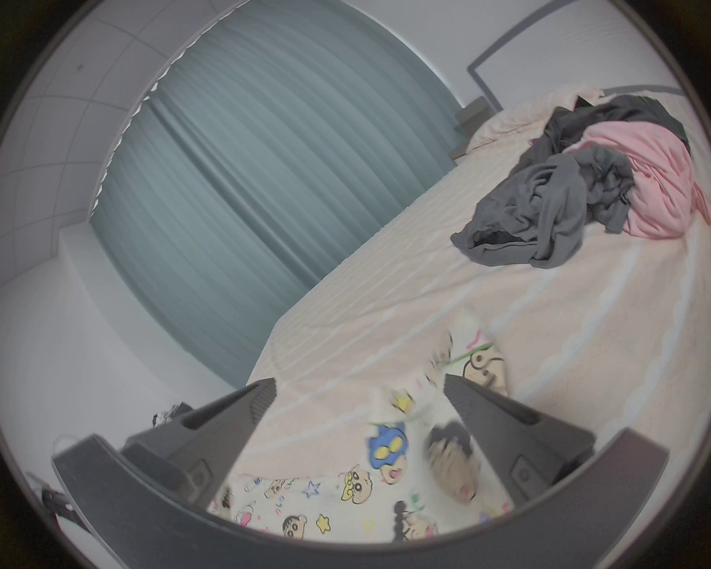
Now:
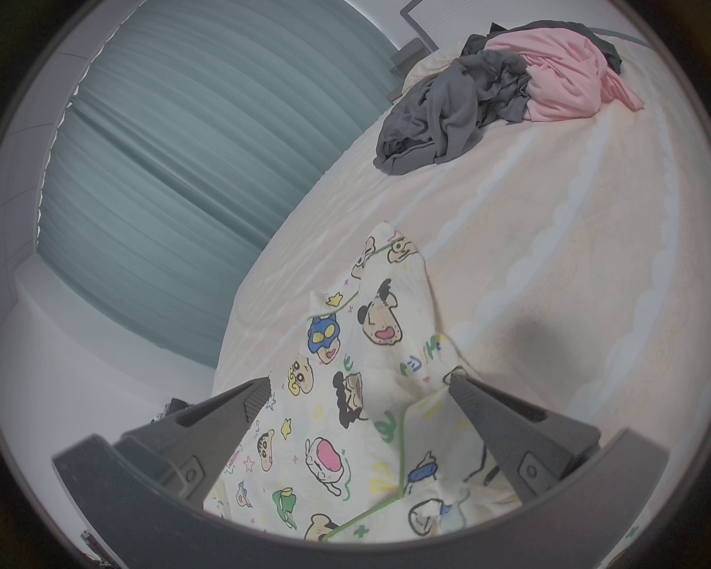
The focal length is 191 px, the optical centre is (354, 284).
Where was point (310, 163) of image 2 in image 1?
[369, 213]
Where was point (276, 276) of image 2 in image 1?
[326, 334]
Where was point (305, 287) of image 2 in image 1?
[365, 369]
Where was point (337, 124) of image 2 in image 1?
[399, 177]
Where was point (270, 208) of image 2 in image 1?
[325, 250]
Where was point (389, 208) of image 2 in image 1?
[477, 309]
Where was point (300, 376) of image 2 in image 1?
[358, 485]
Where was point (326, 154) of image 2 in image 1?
[386, 206]
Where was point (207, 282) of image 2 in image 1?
[248, 304]
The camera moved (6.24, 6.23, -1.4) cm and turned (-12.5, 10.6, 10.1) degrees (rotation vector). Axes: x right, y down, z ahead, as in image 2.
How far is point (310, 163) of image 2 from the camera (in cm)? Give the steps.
Same point in image 1: (369, 213)
Lens distortion: too large to triangulate
Depth ≈ 112.0 cm
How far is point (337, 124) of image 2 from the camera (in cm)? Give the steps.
Same point in image 1: (399, 177)
Lens distortion: too large to triangulate
Depth ≈ 103.7 cm
